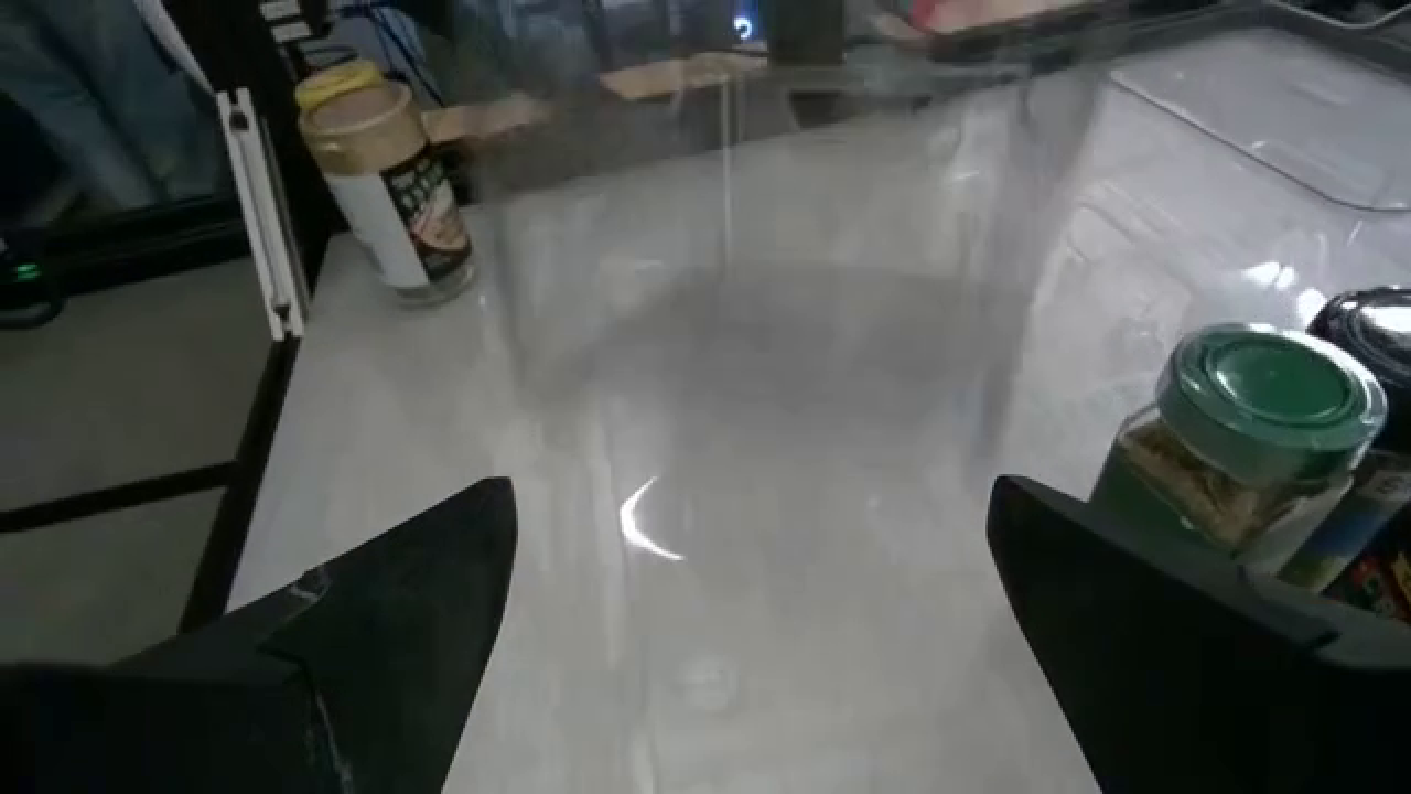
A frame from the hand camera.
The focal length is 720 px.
Q1. A robot must accept the correct claim about distance to the camera. Which does it accept: the green lid is nearer or the tan-lidded jar at x=364, y=135 is nearer?
A1. The green lid is nearer.

Q2. Someone behind the camera is looking at the green-lidded jar at x=1231, y=459. Which way should they turn their head to see the tan-lidded jar at x=364, y=135, left or right?
A2. Left.

Q3. Adding atmospheric haze in post, where far objects fade toward gray, which of the green-lidded jar at x=1231, y=459 or the tan-lidded jar at x=364, y=135 would fade more toward gray?
A3. The tan-lidded jar.

Q4. If you index the photo as a matrix with rows counted from the top, does the green lid sit in a later row than the tan-lidded jar at x=364, y=135?
A4. Yes.

Q5. Which way should I push the tan-lidded jar at x=364, y=135 to get it closer to the green lid: left or right, from the camera's view?
A5. Right.

Q6. Taking the top-left corner as the origin, which would have the minimum y pixel coordinate, the green-lidded jar at x=1231, y=459 or the tan-lidded jar at x=364, y=135?
A6. The tan-lidded jar.

